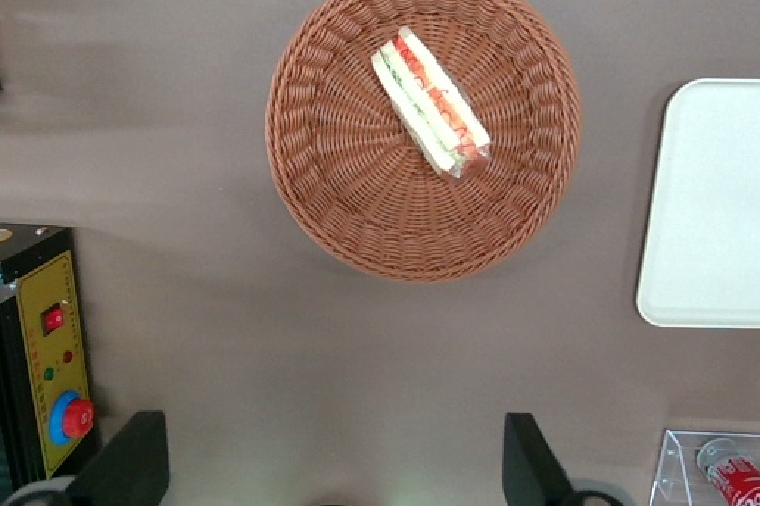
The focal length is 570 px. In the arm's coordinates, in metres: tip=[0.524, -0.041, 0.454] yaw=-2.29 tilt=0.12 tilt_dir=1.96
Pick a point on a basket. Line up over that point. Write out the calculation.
Basket: pixel (354, 178)
Going straight down, the gripper lands at: (391, 172)
Error right in the image ≈ -0.038 m
Error up in the image ≈ -0.007 m
Image right, in the arm's axes = (cos(yaw), sin(yaw)) = (cos(-2.29), sin(-2.29)) = (-0.659, -0.752)
Image up, in the arm's axes = (-sin(yaw), cos(yaw)) = (0.752, -0.659)
Move = error right × image right + error up × image up = -0.038 × (-0.659, -0.752) + (-0.007) × (0.752, -0.659) = (0.020, 0.033) m
New position = tip + move = (0.524, -0.041) + (0.020, 0.033) = (0.544, -0.008) m
Distance to move = √(0.020² + 0.033²) = 0.039 m
Lined up already (within 0.02 m)? 0.039 ≥ 0.02, so no
